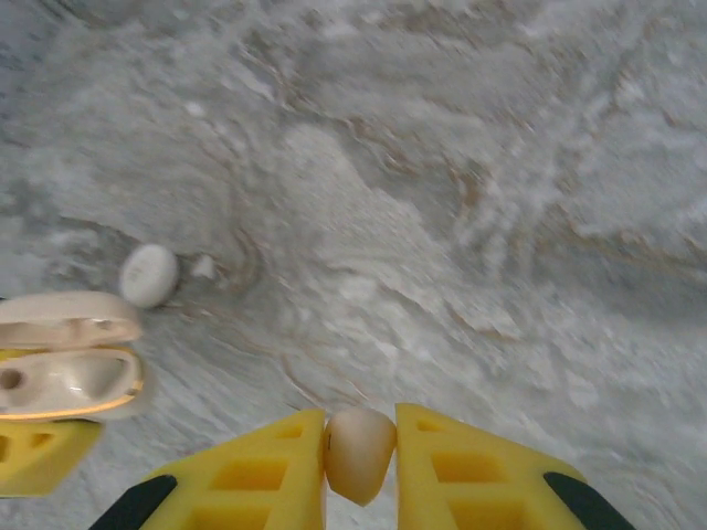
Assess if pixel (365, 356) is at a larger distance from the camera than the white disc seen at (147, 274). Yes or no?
No.
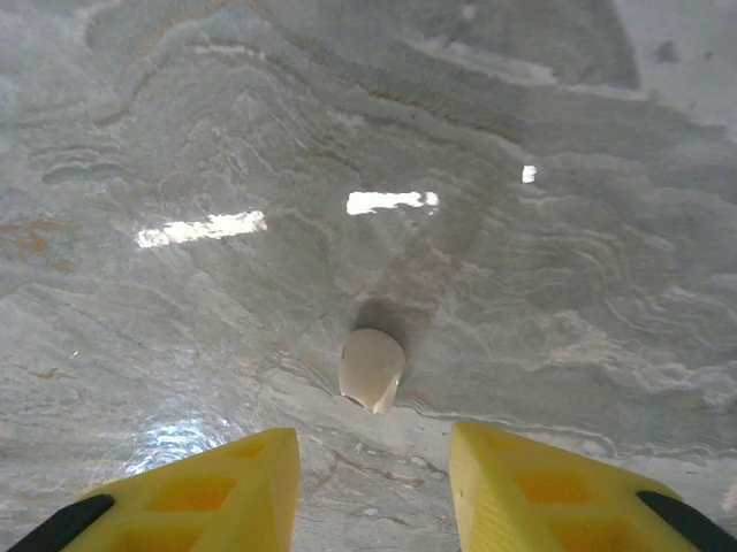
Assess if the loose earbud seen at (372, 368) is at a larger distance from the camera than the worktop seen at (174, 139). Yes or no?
Yes.
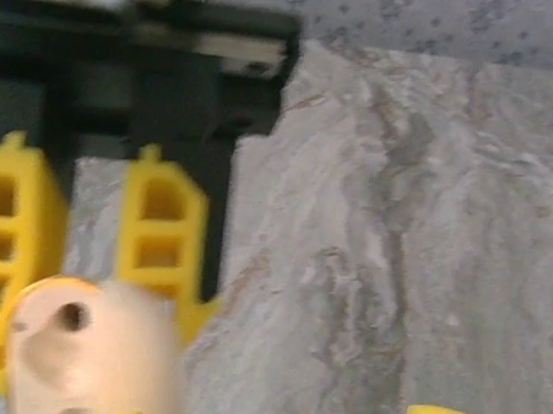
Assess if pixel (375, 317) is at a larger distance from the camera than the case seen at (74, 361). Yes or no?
Yes.
